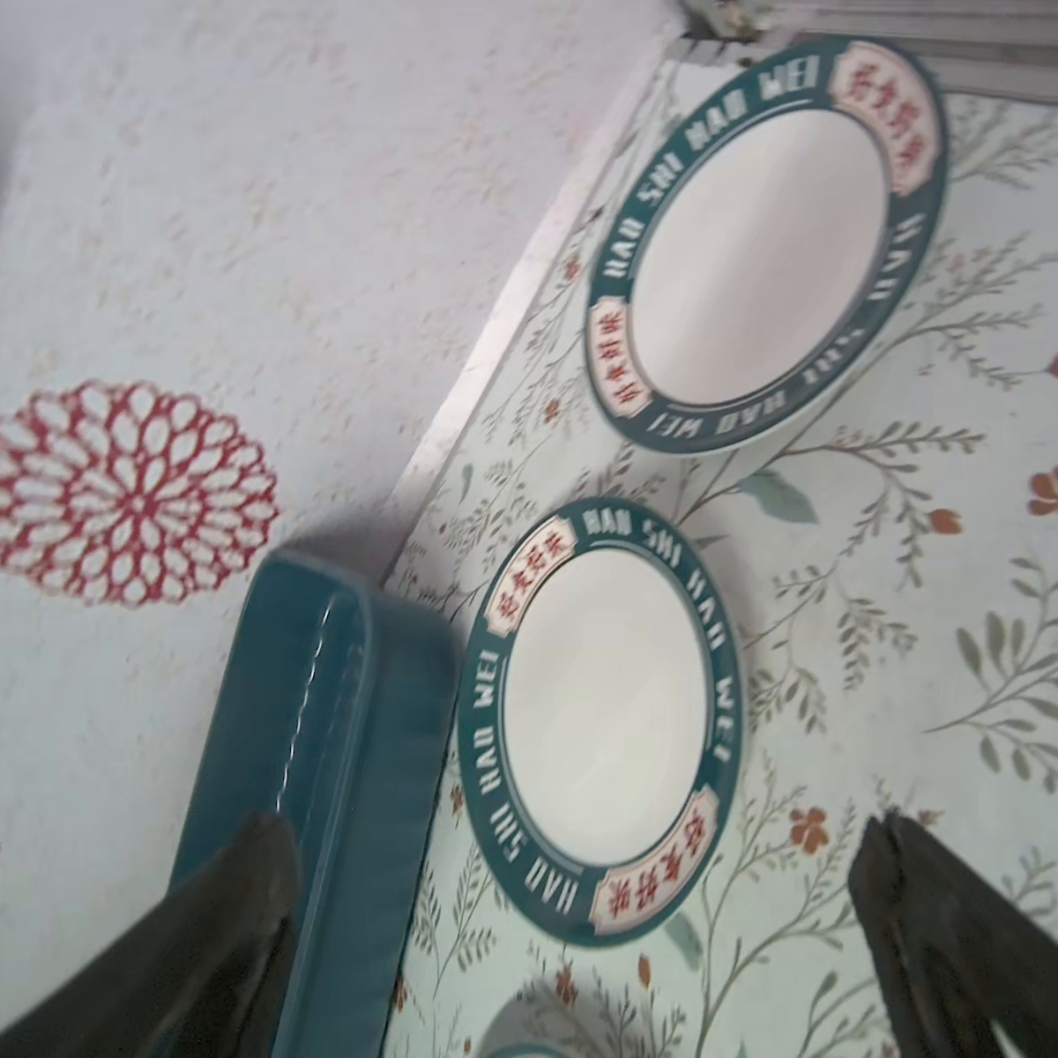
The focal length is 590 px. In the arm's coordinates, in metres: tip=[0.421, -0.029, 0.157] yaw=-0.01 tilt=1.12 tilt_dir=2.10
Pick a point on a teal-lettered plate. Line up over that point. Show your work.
Teal-lettered plate: at (604, 677)
Going straight down, the gripper lands at: (914, 818)
Offset right in the image ~ -0.127 m
Offset up in the image ~ 0.056 m
Image right, in the arm's axes = (cos(yaw), sin(yaw)) = (cos(-0.01), sin(-0.01)) = (1.000, -0.010)
Image up, in the arm's axes = (-sin(yaw), cos(yaw)) = (0.010, 1.000)
Move = offset right * image right + offset up * image up = -0.127 * (1.000, -0.010) + 0.056 * (0.010, 1.000) = (-0.126, 0.057) m
Goal = tip + move = (0.421, -0.029) + (-0.126, 0.057) = (0.295, 0.028) m
Distance to move = sqrt((-0.126)**2 + 0.057**2) = 0.138 m
Lined up to begin with (within 0.02 m)? 0.138 >= 0.02, so no
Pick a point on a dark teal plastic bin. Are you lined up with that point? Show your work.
Dark teal plastic bin: at (327, 736)
Going straight down, the gripper lands at: (914, 818)
Offset right in the image ~ -0.425 m
Offset up in the image ~ 0.049 m
Image right, in the arm's axes = (cos(yaw), sin(yaw)) = (cos(-0.01), sin(-0.01)) = (1.000, -0.010)
Image up, in the arm's axes = (-sin(yaw), cos(yaw)) = (0.010, 1.000)
Move = offset right * image right + offset up * image up = -0.425 * (1.000, -0.010) + 0.049 * (0.010, 1.000) = (-0.425, 0.053) m
Goal = tip + move = (0.421, -0.029) + (-0.425, 0.053) = (-0.004, 0.024) m
Distance to move = sqrt((-0.425)**2 + 0.053**2) = 0.428 m
Lined up (within 0.02 m)? 0.428 >= 0.02, so no
